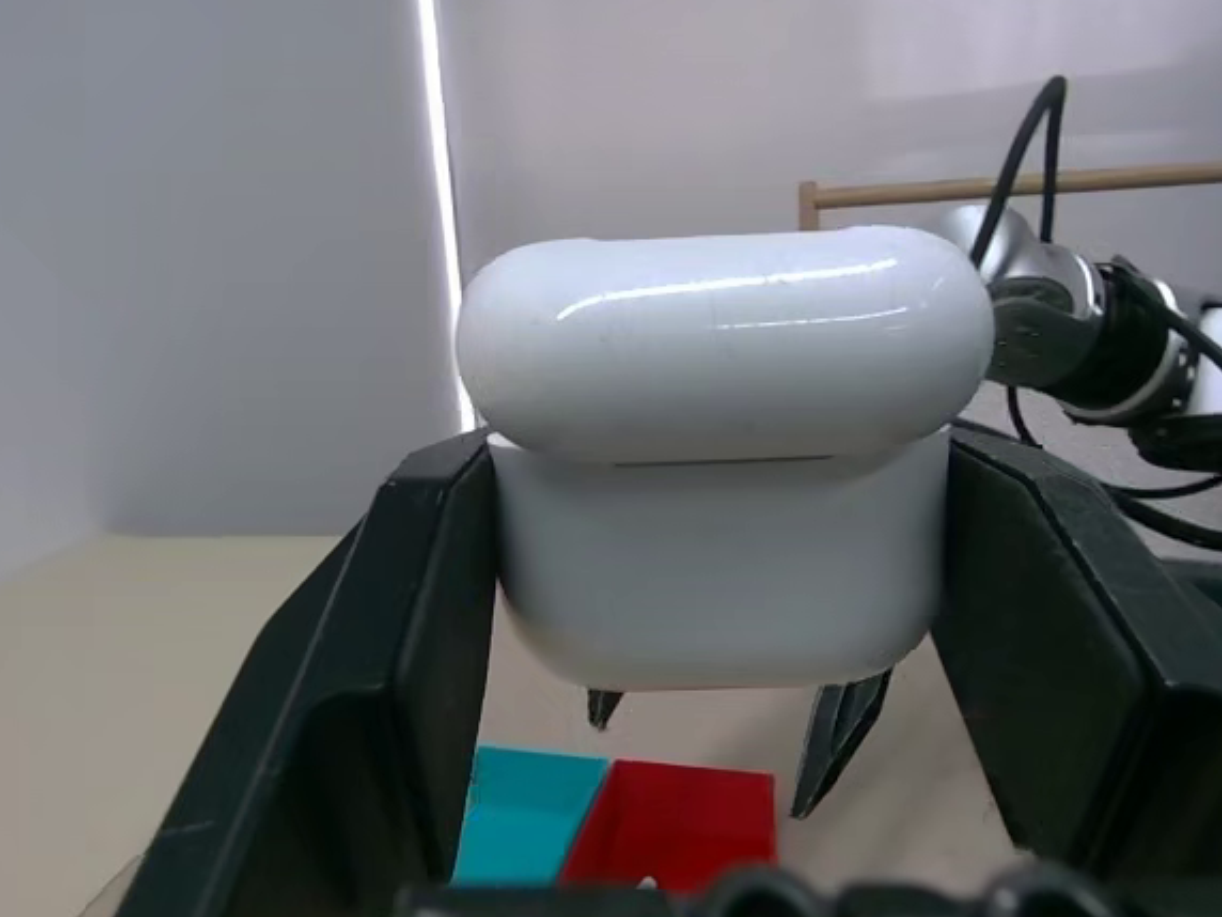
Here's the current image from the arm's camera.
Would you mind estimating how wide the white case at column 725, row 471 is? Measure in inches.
1.8 inches
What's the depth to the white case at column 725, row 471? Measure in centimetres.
8.4 centimetres
